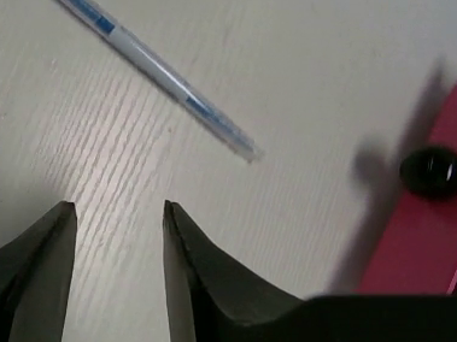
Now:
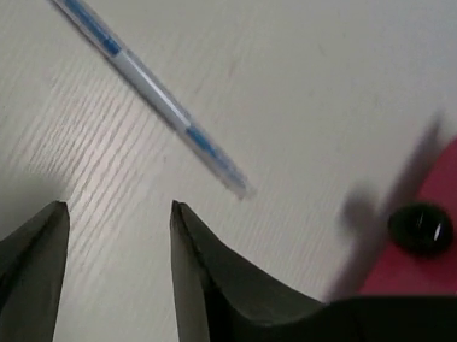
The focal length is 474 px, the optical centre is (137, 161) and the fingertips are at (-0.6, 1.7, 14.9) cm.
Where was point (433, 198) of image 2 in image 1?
[443, 140]
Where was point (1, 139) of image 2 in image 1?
[10, 124]
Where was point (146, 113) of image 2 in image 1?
[147, 87]
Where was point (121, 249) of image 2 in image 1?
[136, 222]
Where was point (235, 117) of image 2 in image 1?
[235, 82]
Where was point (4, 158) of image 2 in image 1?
[14, 142]
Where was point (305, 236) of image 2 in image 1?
[318, 193]
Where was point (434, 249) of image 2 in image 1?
[447, 191]
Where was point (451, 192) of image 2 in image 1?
out of view
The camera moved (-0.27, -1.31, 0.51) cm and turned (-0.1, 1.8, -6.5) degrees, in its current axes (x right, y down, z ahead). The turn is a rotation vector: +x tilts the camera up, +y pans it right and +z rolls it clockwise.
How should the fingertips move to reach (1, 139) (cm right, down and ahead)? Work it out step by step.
In image 1: (10, 124)
Lens distortion: small
Without the rotation = (10, 124) rotated by (0.1, -1.8, 6.5) degrees = (-1, 108)
Parallax in y = 108 − 139 = -31 px
Pixels from centre = 108 − 161 = -53 px
Depth = (focal length × move down − pixels from centre × move ahead) / parallax = (474 × (-1.31) − (-53) × 0.51) / (-31) = (-620.94 − (-27.03)) / (-31) = -593.91 / (-31) = 19.2 cm
Right of the camera = (x − centre x) × depth / focal length = (1 − 137) × 19.2 / 474 = -5.5 cm
Down from the camera = (y − centre y) × depth / focal length = (139 − 161) × 19.2 / 474 = -0.9 cm
Offset = (right, down, depth) − fingertips = (-5.5, -0.9, 19.2) − (-0.6, 1.7, 14.9) = (-4.9, -2.6, 4.3) cm
Is that point where the fingertips would close? no
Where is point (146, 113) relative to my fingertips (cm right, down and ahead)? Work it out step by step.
In image 1: (147, 87)
Lens distortion: small
Without the rotation = (147, 87) rotated by (0.1, -1.8, 6.5) degrees = (140, 87)
Parallax in y = 87 − 113 = -26 px
Pixels from centre = 87 − 161 = -74 px
Depth = (focal length × move down − pixels from centre × move ahead) / parallax = (474 × (-1.31) − (-74) × 0.51) / (-26) = (-620.94 − (-37.74)) / (-26) = -583.2 / (-26) = 22.4 cm
Right of the camera = (x − centre x) × depth / focal length = (146 − 137) × 22.4 / 474 = 0.4 cm
Down from the camera = (y − centre y) × depth / focal length = (113 − 161) × 22.4 / 474 = -2.3 cm
Offset = (right, down, depth) − fingertips = (0.4, -2.3, 22.4) − (-0.6, 1.7, 14.9) = (1.0, -4.0, 7.5) cm
Is that point where the fingertips would close? no
